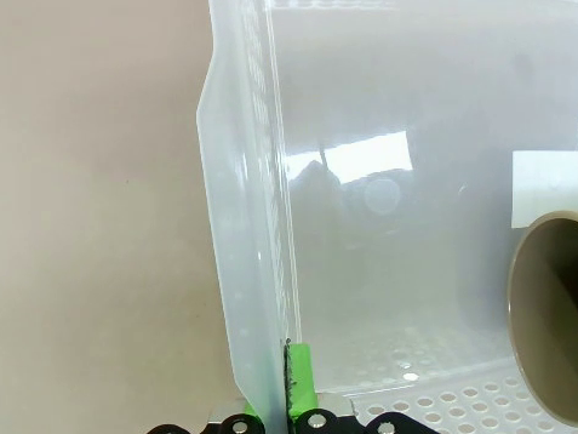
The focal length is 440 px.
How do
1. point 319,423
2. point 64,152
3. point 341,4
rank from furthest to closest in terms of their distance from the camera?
point 64,152 → point 341,4 → point 319,423

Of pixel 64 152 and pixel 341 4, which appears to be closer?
pixel 341 4

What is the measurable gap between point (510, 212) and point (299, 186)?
0.10m

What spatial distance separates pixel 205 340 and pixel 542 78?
8.38 inches

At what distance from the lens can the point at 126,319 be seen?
22.4 centimetres

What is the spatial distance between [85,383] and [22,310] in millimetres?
60

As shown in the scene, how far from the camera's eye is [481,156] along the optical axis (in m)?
0.18

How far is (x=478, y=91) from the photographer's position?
0.18 m

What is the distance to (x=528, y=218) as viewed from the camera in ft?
0.62

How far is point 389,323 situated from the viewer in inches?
8.06

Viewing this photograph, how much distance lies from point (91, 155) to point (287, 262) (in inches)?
4.40

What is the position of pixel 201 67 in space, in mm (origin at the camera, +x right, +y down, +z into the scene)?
(-40, -70, 193)

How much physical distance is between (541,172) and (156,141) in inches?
7.19

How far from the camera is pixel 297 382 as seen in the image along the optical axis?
11.4cm

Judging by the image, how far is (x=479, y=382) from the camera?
200mm

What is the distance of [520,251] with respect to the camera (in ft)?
0.61

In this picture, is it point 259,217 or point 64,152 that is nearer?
point 259,217

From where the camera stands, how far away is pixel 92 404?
0.24m

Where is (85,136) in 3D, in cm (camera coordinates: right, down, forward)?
(-10.2, -4.2, 20.3)

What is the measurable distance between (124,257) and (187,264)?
0.113ft

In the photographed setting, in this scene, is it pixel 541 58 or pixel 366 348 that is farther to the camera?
pixel 366 348

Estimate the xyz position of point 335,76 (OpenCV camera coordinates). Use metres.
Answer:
(0.021, -0.062, 0.188)

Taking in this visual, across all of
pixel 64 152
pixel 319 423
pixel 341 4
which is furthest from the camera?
pixel 64 152
